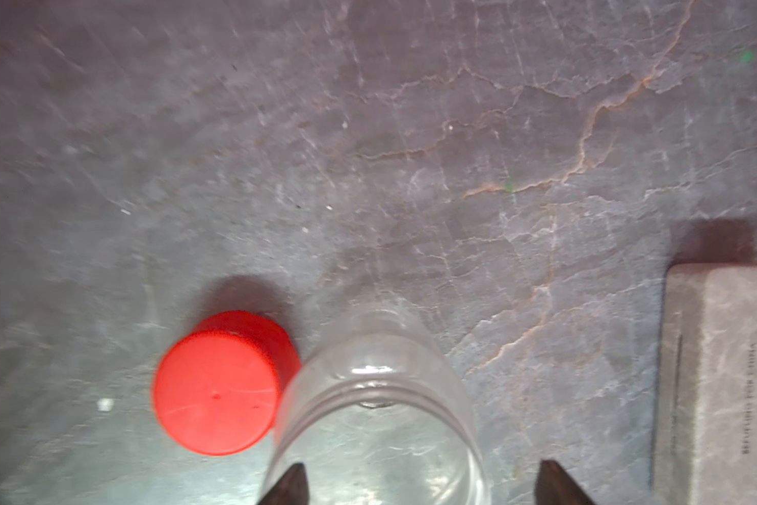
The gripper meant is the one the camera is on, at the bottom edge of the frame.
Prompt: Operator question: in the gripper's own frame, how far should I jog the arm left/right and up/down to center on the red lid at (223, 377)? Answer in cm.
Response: 10.3 to the left and 2.9 down

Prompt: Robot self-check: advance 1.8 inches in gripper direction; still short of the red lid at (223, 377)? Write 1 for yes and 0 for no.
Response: 1

